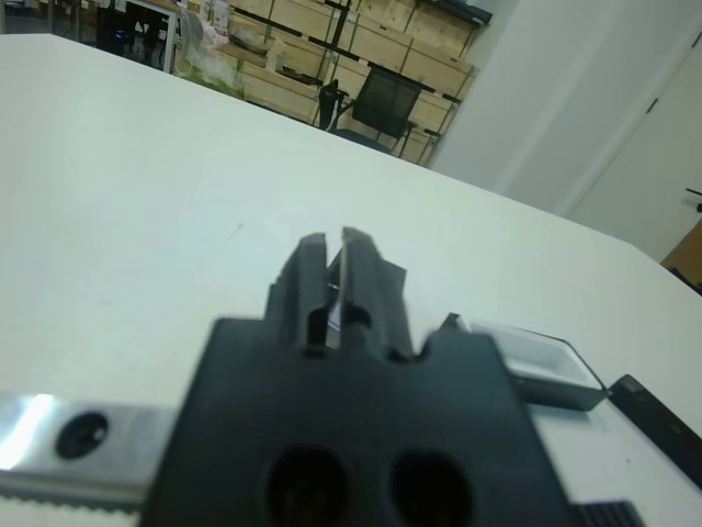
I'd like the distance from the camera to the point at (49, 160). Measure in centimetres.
Roughly 25.3 centimetres
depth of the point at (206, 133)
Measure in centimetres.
Roughly 42.7 centimetres
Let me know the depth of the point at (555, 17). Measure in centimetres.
Roughly 258.9 centimetres
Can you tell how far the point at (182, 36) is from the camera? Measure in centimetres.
Roughly 254.4 centimetres
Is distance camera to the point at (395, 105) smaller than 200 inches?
Yes
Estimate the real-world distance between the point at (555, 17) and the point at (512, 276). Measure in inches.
Roughly 134.5 inches
